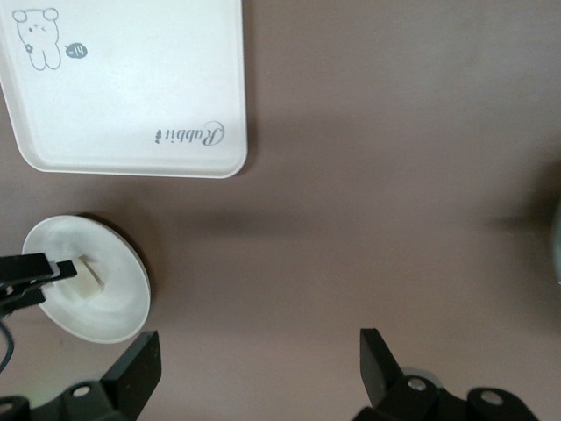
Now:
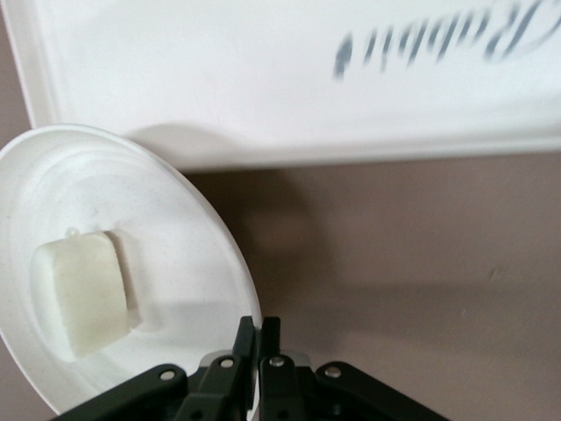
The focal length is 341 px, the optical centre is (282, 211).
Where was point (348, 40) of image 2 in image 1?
[160, 130]
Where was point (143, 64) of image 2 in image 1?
[77, 123]
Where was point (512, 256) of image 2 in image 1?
[222, 213]
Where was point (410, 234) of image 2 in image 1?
[189, 204]
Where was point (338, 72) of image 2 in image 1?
[158, 141]
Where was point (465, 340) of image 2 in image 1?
[212, 245]
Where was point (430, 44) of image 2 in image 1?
[188, 136]
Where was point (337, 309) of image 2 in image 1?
[166, 233]
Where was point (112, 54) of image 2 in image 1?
[61, 116]
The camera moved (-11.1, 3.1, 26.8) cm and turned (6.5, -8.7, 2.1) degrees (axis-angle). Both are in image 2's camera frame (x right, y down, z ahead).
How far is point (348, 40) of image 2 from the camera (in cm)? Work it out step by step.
In image 1: (160, 130)
Lens distortion: small
Without the rotation = (160, 130) rotated by (-6.5, 8.7, -2.1) degrees = (216, 176)
Parallax in y = 176 - 40 = 136 px
Pixels from centre = 176 - 211 = -35 px
Depth = (focal length × move down - pixels from centre × move ahead) / parallax = (341 × 3.1 - (-35) × 26.8) / 136 = (1057.1 - (-938)) / 136 = 1995.1 / 136 = 14.7 cm
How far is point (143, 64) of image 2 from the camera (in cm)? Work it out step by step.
In image 1: (77, 123)
Lens distortion: small
Without the rotation = (77, 123) rotated by (-6.5, 8.7, -2.1) degrees = (143, 174)
Parallax in y = 174 - 64 = 110 px
Pixels from centre = 174 - 211 = -37 px
Depth = (focal length × move down - pixels from centre × move ahead) / parallax = (341 × 3.1 - (-37) × 26.8) / 110 = (1057.1 - (-991.6)) / 110 = 2048.7 / 110 = 18.6 cm
